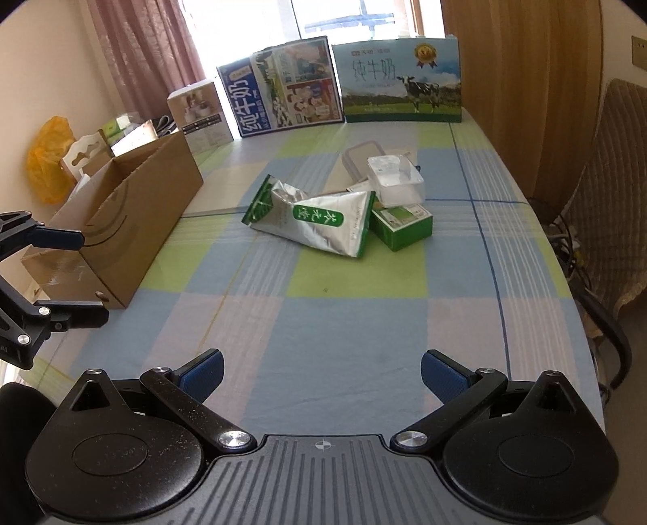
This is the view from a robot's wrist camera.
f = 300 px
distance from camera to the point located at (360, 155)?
16.4 in.

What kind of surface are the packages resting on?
A table with a plaid cloth

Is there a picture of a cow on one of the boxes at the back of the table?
Yes, there is.

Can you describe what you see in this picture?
Your black gripper is in front of a table with a plaid cloth, which holds a silver and green packet, a small green box, a clear plastic container, an open brown box and several printed cartons near a window.

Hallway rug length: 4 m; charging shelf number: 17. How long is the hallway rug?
4 m

